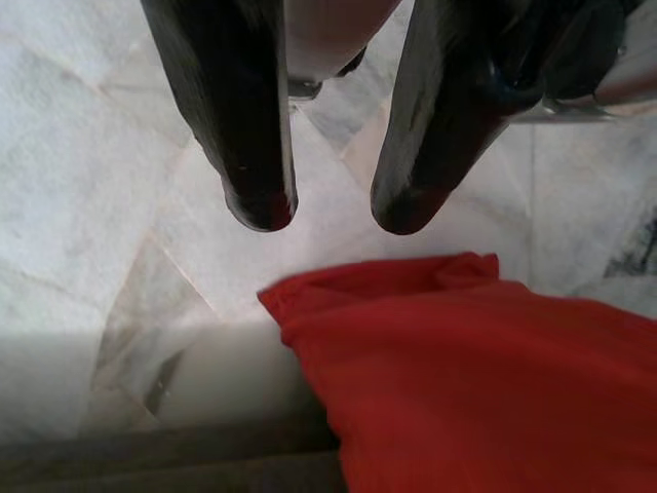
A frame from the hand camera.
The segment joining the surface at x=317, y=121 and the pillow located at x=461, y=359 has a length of 459 mm.
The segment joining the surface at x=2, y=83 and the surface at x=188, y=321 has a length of 405 mm.
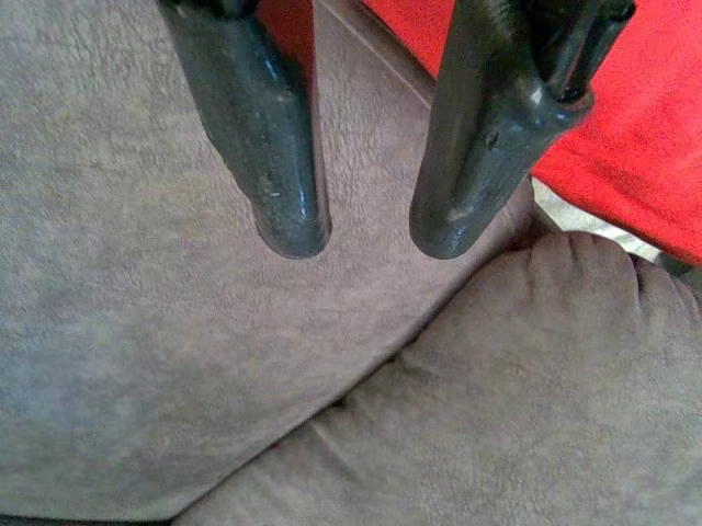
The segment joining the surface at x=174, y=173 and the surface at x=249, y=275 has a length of 70 mm.
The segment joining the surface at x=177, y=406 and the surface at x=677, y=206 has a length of 323 mm.
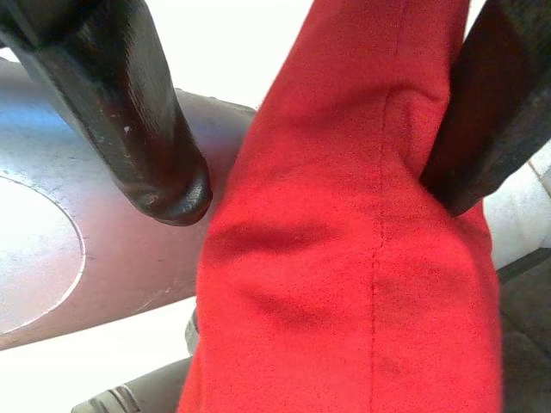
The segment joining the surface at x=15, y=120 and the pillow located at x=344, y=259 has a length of 88 mm.
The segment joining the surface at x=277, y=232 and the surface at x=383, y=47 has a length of 49 mm.
